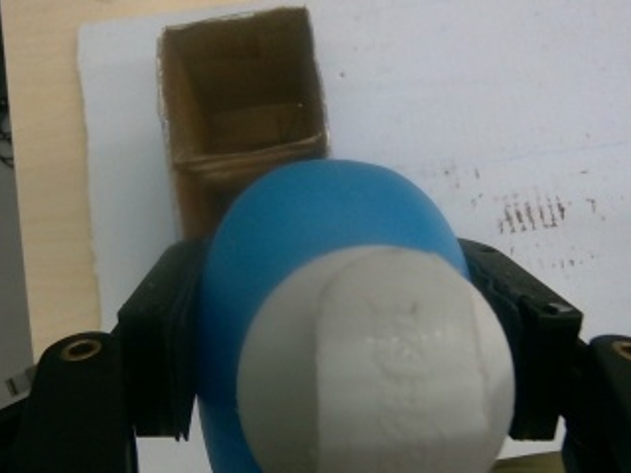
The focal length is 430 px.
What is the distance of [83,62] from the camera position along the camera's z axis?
44.4 cm

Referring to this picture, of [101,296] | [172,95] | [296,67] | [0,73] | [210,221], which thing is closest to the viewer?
[172,95]

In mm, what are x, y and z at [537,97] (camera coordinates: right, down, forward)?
(233, -147, 466)

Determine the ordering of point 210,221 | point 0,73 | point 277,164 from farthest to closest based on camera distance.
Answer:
point 0,73
point 210,221
point 277,164

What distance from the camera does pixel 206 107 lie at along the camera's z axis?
41.0 centimetres

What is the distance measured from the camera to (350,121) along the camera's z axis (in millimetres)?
451

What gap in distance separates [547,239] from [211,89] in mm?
367

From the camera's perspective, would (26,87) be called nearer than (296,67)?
No

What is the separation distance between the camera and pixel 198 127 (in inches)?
14.66

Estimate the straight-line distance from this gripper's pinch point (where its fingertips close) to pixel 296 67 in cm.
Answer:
29.5

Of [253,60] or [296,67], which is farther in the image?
[296,67]

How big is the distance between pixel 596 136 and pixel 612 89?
0.054 meters

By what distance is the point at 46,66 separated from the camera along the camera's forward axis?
453mm

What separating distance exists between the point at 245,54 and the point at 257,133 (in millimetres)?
113

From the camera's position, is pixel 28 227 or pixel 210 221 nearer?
pixel 210 221

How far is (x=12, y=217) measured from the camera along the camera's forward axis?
1.081 metres

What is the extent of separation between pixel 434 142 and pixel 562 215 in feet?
0.500

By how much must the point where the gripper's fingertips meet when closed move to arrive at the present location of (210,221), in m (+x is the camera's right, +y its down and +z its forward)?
(-0.088, -0.020, 0.229)

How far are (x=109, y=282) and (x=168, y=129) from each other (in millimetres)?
227

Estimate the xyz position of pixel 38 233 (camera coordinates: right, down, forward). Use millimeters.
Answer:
(-301, -3, 442)

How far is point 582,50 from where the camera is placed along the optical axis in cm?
47.3

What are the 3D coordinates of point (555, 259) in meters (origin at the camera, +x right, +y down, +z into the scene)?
(0.245, 0.023, 0.456)

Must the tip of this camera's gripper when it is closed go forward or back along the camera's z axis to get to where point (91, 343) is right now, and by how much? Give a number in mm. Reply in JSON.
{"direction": "back", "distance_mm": 45}

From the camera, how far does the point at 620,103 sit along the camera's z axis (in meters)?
0.472

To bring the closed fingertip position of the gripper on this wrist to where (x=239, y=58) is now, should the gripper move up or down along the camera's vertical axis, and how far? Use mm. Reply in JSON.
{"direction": "up", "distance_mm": 150}

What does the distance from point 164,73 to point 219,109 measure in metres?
0.151

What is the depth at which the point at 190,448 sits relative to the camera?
419mm
